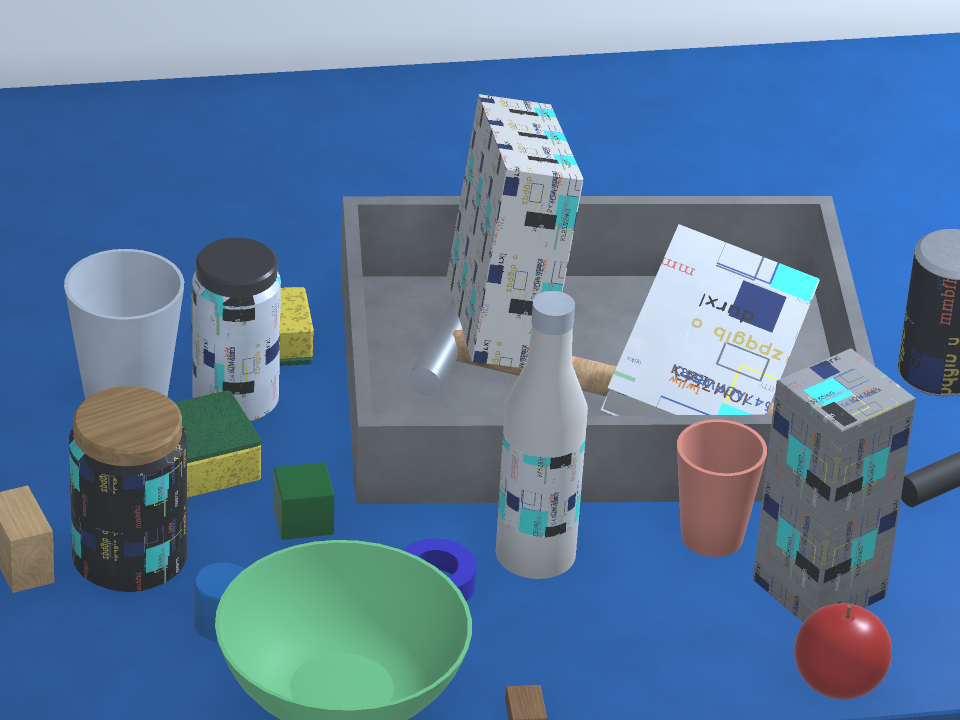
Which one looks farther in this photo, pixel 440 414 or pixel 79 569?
pixel 440 414

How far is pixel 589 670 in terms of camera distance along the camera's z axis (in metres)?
2.605

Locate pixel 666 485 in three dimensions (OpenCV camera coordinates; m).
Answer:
(0.141, 0.095, 2.752)

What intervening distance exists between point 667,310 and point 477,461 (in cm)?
21.5

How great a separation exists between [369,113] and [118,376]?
490 millimetres

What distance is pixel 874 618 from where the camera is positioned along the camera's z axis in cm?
257.6

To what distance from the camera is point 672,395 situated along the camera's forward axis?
2.784 m

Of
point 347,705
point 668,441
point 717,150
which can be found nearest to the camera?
point 347,705

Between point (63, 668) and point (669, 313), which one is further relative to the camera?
point (669, 313)

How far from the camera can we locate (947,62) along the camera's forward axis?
3.280 meters

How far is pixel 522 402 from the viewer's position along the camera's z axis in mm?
2601

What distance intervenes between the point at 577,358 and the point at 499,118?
198mm

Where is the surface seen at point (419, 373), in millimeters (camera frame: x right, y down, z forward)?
(-47, 11, 2837)

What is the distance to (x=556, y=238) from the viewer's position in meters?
2.717

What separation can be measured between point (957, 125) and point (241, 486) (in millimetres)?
807

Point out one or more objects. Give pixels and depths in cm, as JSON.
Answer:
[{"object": "block", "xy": [25, 541], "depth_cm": 262.0}]

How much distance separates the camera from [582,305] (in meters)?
2.953

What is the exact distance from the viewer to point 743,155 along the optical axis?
3144 mm
